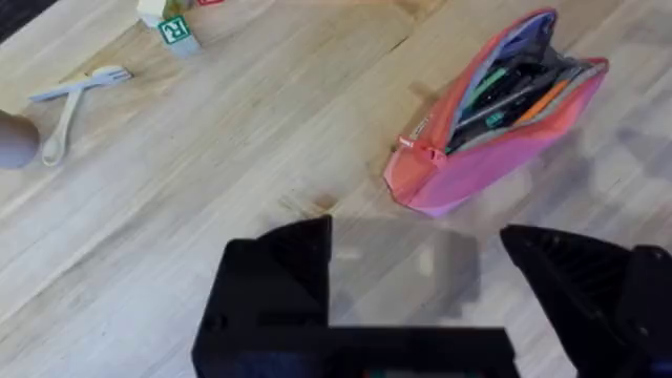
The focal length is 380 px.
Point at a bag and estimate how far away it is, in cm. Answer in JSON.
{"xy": [458, 161], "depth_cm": 32.5}
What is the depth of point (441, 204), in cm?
37.9
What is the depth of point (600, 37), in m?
0.434
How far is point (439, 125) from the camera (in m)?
0.330
